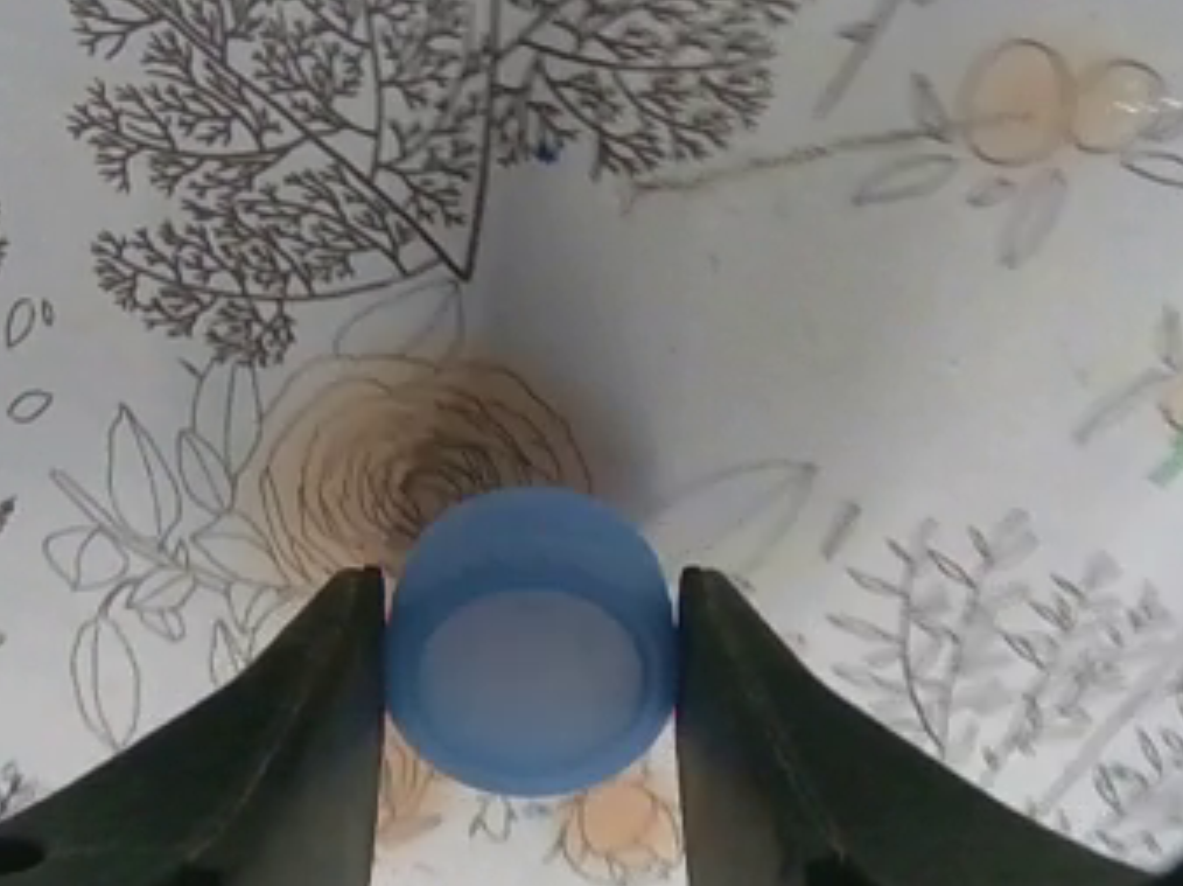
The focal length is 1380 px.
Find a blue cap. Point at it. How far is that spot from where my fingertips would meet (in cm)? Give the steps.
Where the fingertips would meet: pixel (534, 602), depth ≈ 14.9 cm
Blue cap: pixel (533, 635), depth ≈ 13.8 cm
Ahead = object depth - fingertip depth = 13.8 - 14.9 = -1.1 cm
Right of the fingertips ≈ 0.0 cm
Down from the fingertips ≈ 0.2 cm
Total distance = sqrt(ahead^2 + right^2 + down^2) = sqrt((-1.1)^2 + 0.0^2 + 0.2^2) = 1.1 cm
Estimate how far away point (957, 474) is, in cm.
15.9
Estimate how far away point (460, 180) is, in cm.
14.3
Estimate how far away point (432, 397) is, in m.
0.155
